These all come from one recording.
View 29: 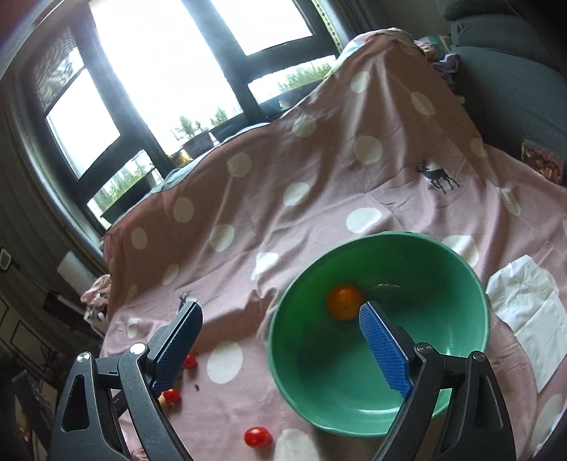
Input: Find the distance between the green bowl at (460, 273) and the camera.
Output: ~15.4 cm
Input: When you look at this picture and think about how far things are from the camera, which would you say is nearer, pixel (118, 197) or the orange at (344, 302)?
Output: the orange at (344, 302)
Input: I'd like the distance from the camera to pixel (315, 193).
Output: ~46.8 cm
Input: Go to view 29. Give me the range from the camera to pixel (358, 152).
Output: ~44.4 cm
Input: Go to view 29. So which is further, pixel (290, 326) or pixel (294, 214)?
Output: pixel (294, 214)
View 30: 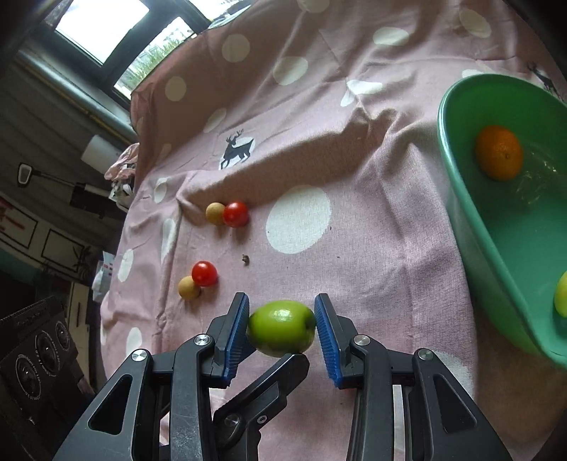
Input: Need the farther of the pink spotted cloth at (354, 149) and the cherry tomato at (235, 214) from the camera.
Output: the cherry tomato
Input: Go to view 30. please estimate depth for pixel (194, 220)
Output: ~27.1 cm
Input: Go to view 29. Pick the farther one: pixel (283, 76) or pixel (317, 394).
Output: pixel (283, 76)
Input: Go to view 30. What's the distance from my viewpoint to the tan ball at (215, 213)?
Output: ~24.1 cm
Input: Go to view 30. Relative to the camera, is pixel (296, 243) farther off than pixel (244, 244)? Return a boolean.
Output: false
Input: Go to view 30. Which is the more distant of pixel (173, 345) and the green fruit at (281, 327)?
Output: pixel (173, 345)
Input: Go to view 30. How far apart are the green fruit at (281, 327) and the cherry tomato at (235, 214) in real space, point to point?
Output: ~14.9 cm
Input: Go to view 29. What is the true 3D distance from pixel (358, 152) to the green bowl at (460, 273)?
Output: ~37.3 cm
